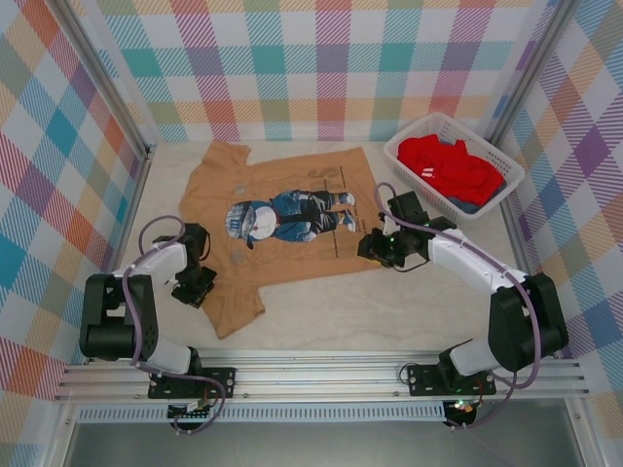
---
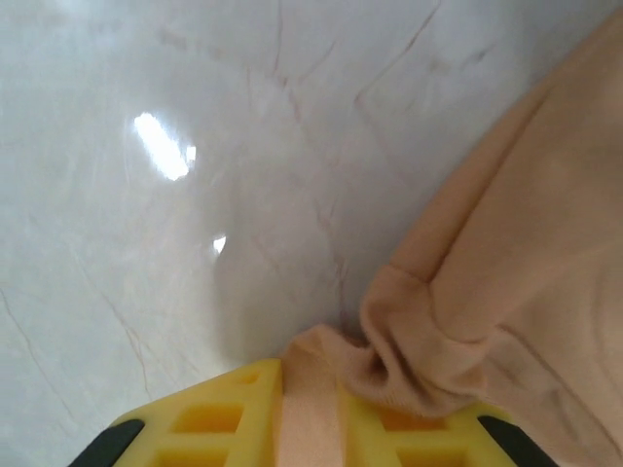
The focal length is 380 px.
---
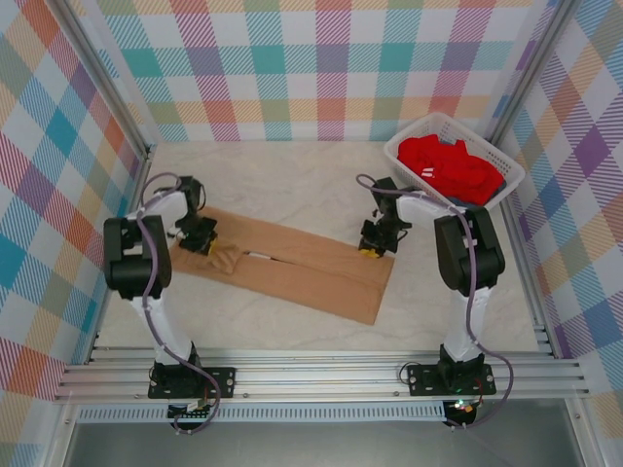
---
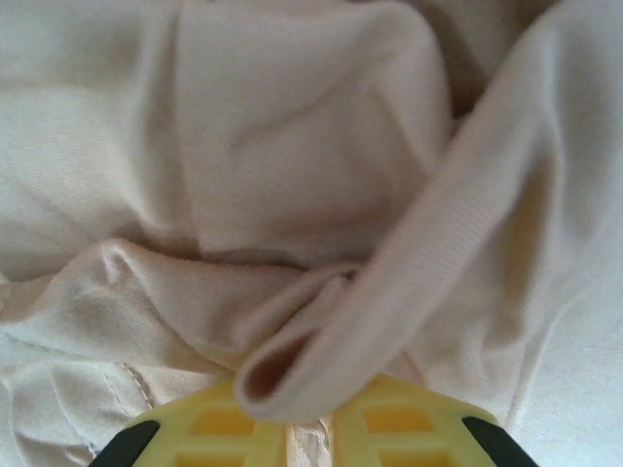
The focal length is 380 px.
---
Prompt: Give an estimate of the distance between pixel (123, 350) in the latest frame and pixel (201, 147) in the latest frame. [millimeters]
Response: 49

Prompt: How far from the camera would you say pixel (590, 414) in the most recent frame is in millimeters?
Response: 101

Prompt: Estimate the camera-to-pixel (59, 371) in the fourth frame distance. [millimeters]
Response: 96

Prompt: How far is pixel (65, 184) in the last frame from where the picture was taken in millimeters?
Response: 78

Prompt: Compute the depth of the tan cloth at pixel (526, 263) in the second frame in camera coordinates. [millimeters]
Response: 70

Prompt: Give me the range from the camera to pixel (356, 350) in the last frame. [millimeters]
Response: 73

